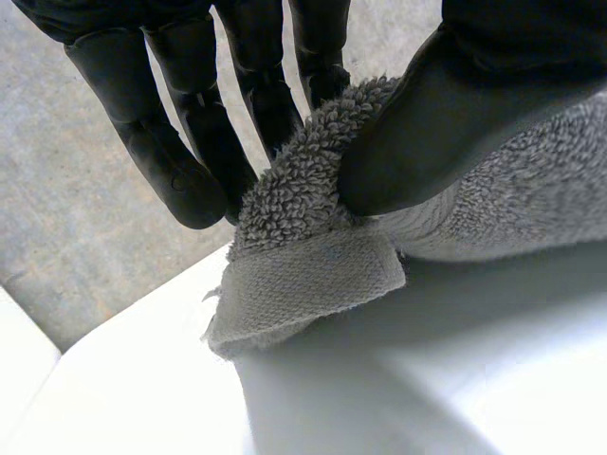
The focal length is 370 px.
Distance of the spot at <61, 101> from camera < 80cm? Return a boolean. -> true
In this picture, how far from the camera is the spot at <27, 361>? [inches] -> 20.1in
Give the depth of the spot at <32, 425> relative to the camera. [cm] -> 38.9cm
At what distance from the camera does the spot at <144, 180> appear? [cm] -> 61.4cm
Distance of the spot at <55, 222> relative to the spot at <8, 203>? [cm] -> 6.7cm
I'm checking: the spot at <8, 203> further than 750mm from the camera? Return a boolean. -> false
